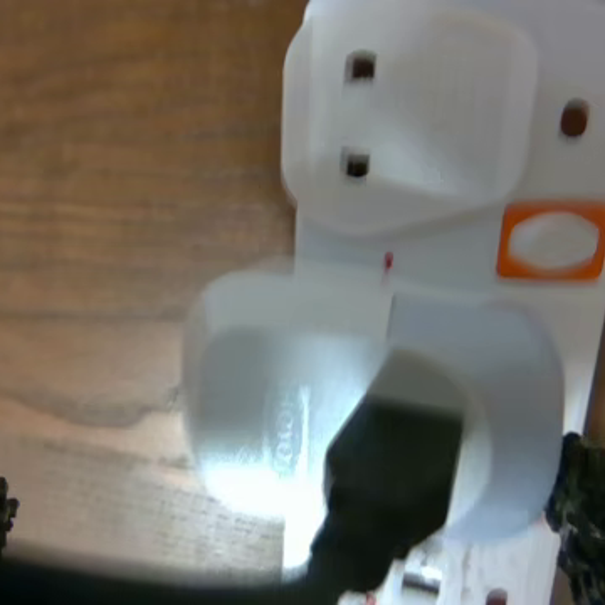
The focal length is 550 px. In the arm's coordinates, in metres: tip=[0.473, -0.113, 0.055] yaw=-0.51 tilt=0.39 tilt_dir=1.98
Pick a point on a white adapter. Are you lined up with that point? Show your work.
White adapter: at (269, 390)
Going straight down, the gripper lands at: (266, 477)
Gap right in the picture ≈ 0.001 m
Gap up in the picture ≈ 0.018 m
Picture right, in the arm's axes = (cos(yaw), sin(yaw)) = (cos(-0.51), sin(-0.51)) = (0.873, -0.488)
Picture up, in the arm's axes = (-sin(yaw), cos(yaw)) = (0.488, 0.873)
Move = gap right * picture right + gap up * picture up = 0.001 * (0.873, -0.488) + 0.018 * (0.488, 0.873) = (0.010, 0.015) m
Goal = tip + move = (0.473, -0.113) + (0.010, 0.015) = (0.483, -0.098) m
Length of the move = sqrt(0.010^2 + 0.015^2) = 0.018 m
Lined up (within 0.02 m)? 0.018 < 0.02, so yes
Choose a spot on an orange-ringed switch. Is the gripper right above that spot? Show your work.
Orange-ringed switch: at (553, 239)
Going straight down, the gripper lands at: (266, 477)
Gap right in the picture ≈ 0.049 m
Gap up in the picture ≈ 0.044 m
Picture right, in the arm's axes = (cos(yaw), sin(yaw)) = (cos(-0.51), sin(-0.51)) = (0.873, -0.488)
Picture up, in the arm's axes = (-sin(yaw), cos(yaw)) = (0.488, 0.873)
Move = gap right * picture right + gap up * picture up = 0.049 * (0.873, -0.488) + 0.044 * (0.488, 0.873) = (0.064, 0.014) m
Goal = tip + move = (0.473, -0.113) + (0.064, 0.014) = (0.537, -0.099) m
Length of the move = sqrt(0.064^2 + 0.014^2) = 0.066 m
Lined up (within 0.02 m)? 0.066 >= 0.02, so no
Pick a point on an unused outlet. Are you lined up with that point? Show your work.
Unused outlet: at (417, 101)
Going straight down, the gripper lands at: (266, 477)
Gap right in the picture ≈ 0.022 m
Gap up in the picture ≈ 0.069 m
Picture right, in the arm's axes = (cos(yaw), sin(yaw)) = (cos(-0.51), sin(-0.51)) = (0.873, -0.488)
Picture up, in the arm's axes = (-sin(yaw), cos(yaw)) = (0.488, 0.873)
Move = gap right * picture right + gap up * picture up = 0.022 * (0.873, -0.488) + 0.069 * (0.488, 0.873) = (0.053, 0.050) m
Goal = tip + move = (0.473, -0.113) + (0.053, 0.050) = (0.526, -0.063) m
Length of the move = sqrt(0.053^2 + 0.050^2) = 0.073 m
Lined up (within 0.02 m)? 0.073 >= 0.02, so no
